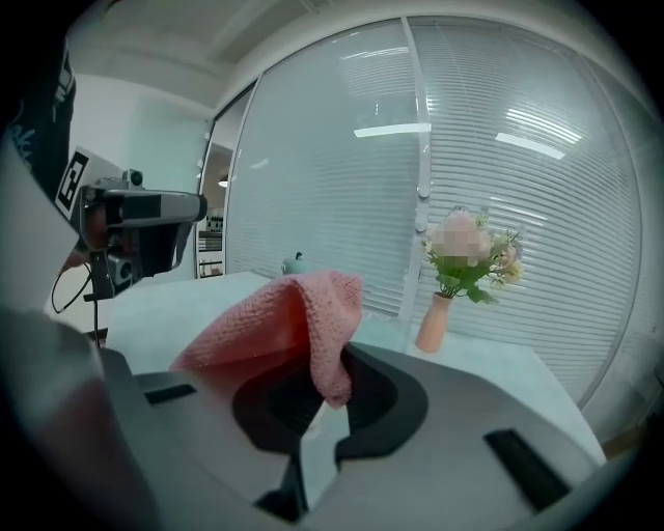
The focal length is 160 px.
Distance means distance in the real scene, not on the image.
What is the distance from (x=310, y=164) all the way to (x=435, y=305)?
0.653 metres

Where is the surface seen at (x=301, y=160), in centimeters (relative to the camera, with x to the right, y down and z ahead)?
(-14.4, -45.6, 58.9)

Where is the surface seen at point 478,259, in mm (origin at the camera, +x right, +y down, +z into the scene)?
(215, -9, 184)

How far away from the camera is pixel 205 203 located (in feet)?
0.406

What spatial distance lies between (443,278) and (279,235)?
0.648m

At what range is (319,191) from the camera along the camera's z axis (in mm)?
569

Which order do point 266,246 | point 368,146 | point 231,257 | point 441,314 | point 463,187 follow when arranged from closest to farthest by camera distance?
point 441,314, point 463,187, point 368,146, point 266,246, point 231,257

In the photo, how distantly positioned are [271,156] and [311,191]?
14.23 inches

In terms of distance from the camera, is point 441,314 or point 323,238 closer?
point 441,314

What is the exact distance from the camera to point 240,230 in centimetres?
83.6

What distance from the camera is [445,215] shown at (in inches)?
14.48

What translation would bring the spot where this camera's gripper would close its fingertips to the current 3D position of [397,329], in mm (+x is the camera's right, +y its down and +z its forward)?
(178, 120, 285)

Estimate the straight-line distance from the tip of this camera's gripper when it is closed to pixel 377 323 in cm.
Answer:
35.5

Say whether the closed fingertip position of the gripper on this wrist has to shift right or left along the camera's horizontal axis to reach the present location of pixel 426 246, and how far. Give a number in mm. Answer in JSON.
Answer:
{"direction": "right", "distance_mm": 169}

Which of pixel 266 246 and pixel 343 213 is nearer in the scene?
pixel 343 213

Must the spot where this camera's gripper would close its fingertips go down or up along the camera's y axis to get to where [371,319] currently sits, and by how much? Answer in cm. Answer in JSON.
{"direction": "down", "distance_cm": 10.4}

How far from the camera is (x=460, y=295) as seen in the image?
254mm

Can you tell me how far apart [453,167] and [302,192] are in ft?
1.786

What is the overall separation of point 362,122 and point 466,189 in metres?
0.425

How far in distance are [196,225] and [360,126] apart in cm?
191.6

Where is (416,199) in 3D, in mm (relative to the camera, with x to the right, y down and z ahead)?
(239, -195, 406)

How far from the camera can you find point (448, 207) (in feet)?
1.186

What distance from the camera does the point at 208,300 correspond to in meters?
0.404

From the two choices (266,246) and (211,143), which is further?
(211,143)

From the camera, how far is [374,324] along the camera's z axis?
411 millimetres

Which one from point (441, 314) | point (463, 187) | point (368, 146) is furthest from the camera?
point (368, 146)

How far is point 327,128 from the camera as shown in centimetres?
51.5
